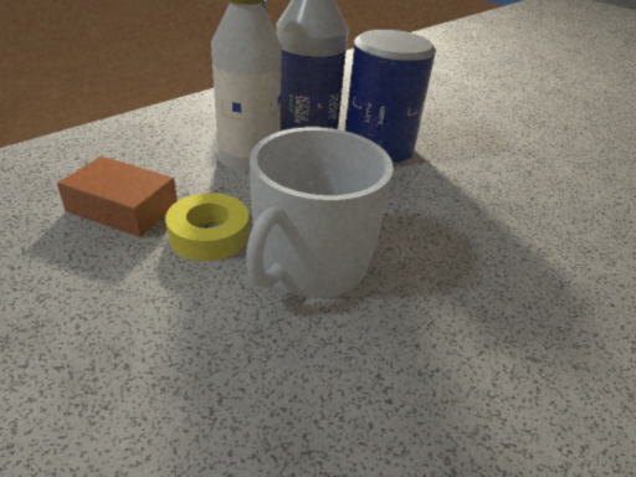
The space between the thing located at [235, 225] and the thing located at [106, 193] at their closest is 1.3 centimetres.
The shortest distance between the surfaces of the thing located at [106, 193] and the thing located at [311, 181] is 8.3 centimetres.
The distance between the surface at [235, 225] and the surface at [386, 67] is 19.2 centimetres.
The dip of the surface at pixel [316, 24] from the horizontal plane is 57 degrees.
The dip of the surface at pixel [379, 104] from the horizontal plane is 90 degrees.
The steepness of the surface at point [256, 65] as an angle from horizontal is 90 degrees.
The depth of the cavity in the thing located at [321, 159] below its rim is 8.2 centimetres.
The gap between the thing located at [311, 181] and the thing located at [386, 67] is 10.7 centimetres.
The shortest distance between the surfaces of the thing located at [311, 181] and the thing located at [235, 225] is 1.0 centimetres.
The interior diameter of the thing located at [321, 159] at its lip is 8.3 centimetres.
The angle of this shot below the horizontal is 39 degrees.
